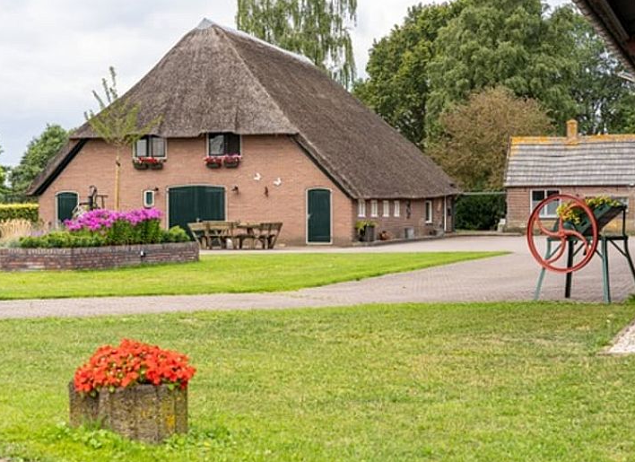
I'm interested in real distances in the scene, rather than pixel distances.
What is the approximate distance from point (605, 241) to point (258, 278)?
863 centimetres

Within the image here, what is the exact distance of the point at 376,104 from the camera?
254ft

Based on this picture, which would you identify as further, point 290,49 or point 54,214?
point 290,49

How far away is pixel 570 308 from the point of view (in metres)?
17.3

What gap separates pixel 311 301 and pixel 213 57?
32781 millimetres

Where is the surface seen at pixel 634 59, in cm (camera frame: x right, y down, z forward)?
(397, -215, 1445)

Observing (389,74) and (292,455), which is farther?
(389,74)

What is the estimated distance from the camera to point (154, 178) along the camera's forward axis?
161ft

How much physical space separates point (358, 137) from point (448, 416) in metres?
44.8

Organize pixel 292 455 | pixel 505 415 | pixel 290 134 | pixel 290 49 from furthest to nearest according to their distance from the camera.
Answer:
1. pixel 290 49
2. pixel 290 134
3. pixel 505 415
4. pixel 292 455

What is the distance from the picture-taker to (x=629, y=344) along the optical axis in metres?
12.7

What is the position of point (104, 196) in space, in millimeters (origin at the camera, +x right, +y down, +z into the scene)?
(-9140, -1501, 49465)

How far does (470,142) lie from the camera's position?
215ft

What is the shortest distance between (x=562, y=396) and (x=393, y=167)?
43994 millimetres

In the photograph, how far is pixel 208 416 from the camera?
862cm

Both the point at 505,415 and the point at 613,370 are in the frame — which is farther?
the point at 613,370

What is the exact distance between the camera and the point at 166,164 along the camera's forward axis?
48.8 meters

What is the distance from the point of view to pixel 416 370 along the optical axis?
1096cm

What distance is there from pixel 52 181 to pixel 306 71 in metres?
14.5

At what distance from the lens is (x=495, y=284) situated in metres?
23.0

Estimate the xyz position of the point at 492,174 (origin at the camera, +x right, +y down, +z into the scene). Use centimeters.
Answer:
(1001, -323, 6582)

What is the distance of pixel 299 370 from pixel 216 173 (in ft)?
124

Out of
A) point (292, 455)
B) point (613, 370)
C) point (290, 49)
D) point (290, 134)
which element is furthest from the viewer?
point (290, 49)
